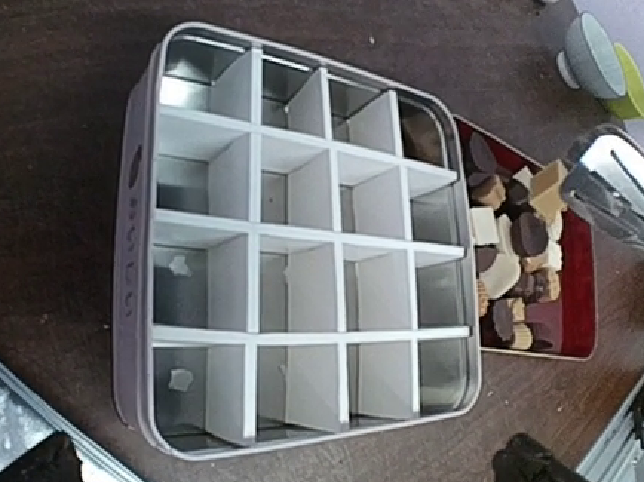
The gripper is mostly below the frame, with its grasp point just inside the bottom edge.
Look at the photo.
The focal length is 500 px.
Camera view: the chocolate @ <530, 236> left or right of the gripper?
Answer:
Right
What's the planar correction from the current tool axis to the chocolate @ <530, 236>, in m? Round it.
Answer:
Right by 0.18 meters and down by 0.07 meters
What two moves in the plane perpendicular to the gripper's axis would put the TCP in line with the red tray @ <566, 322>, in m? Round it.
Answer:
Right by 0.26 meters and down by 0.18 meters
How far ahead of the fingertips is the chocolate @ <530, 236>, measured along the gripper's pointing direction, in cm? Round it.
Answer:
25 centimeters
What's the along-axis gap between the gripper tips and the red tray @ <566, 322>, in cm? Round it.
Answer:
27 centimeters
